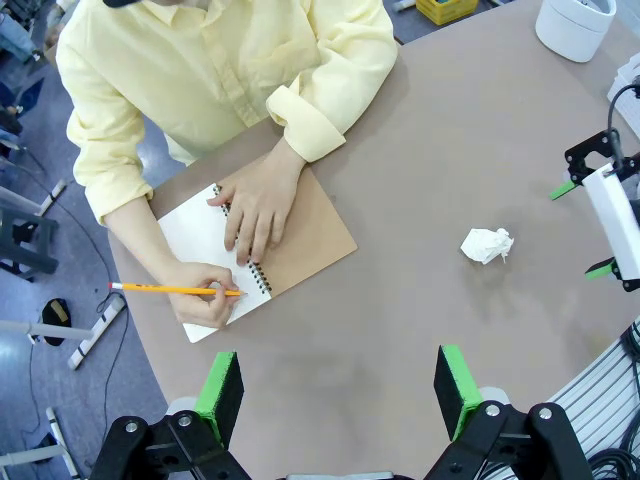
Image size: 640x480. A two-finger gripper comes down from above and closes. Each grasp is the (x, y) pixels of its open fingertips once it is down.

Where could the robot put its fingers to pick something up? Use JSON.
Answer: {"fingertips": [[475, 270], [497, 226]]}

